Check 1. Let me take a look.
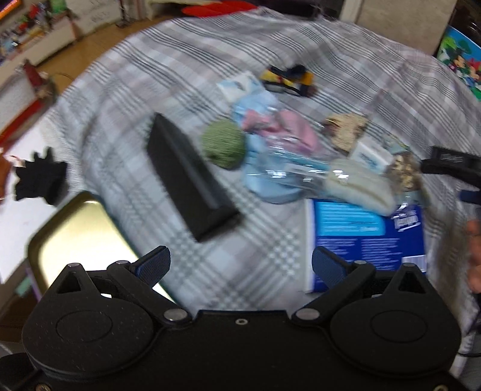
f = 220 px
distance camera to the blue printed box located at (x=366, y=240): 19.8 centimeters
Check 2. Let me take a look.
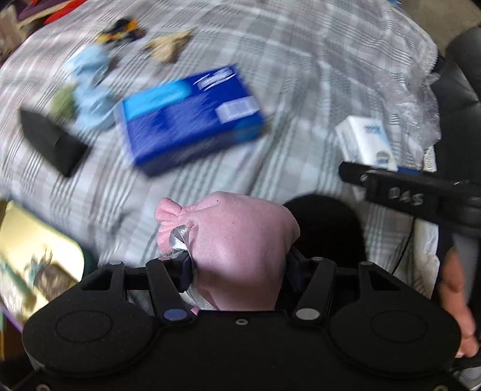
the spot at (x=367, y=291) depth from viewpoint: 7.0 centimeters
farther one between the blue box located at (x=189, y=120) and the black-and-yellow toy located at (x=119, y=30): The black-and-yellow toy
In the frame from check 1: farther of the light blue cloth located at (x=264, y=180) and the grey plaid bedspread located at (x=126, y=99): The grey plaid bedspread
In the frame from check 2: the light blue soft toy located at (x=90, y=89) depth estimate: 23.4 centimeters
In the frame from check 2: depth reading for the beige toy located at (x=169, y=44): 30.0 centimeters
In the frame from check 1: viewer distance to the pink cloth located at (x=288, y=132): 26.3 centimeters
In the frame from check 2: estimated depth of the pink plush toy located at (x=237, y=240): 12.5 centimeters
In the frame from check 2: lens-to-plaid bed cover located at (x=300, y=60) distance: 35.5 centimeters
